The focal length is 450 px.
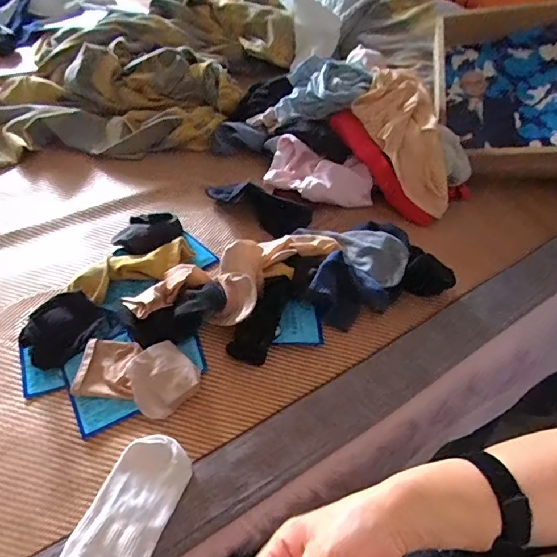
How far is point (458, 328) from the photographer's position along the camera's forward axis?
60.8 cm

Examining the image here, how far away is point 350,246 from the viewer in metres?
0.642

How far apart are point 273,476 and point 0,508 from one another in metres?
0.267

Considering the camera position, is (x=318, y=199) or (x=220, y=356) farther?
(x=318, y=199)

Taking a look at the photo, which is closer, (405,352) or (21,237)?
(405,352)

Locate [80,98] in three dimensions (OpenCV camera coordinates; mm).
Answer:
(-374, -341, 849)

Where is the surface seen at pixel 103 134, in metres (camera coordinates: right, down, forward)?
(-0.320, -0.263, 0.819)

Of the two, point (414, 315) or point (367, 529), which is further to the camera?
point (414, 315)

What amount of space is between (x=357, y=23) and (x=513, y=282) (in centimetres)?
74.5

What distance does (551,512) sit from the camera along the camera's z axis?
343 millimetres

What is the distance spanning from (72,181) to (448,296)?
2.096ft

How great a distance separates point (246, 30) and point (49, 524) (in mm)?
1048

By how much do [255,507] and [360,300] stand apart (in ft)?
0.906

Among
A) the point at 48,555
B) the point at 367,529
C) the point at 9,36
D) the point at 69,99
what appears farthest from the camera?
the point at 9,36

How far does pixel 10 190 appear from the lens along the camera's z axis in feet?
2.405

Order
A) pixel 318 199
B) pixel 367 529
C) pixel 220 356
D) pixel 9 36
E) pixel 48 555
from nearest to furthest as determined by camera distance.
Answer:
1. pixel 367 529
2. pixel 48 555
3. pixel 220 356
4. pixel 318 199
5. pixel 9 36

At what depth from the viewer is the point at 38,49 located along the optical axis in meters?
0.989

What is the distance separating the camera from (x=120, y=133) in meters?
0.803

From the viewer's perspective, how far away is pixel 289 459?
19.62 inches

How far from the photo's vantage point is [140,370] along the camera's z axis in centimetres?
51.1

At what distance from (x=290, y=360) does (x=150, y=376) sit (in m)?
0.166

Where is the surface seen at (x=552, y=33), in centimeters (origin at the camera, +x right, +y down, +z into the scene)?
(54.3, -48.7, 89.0)

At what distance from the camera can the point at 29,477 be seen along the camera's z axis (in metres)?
0.452
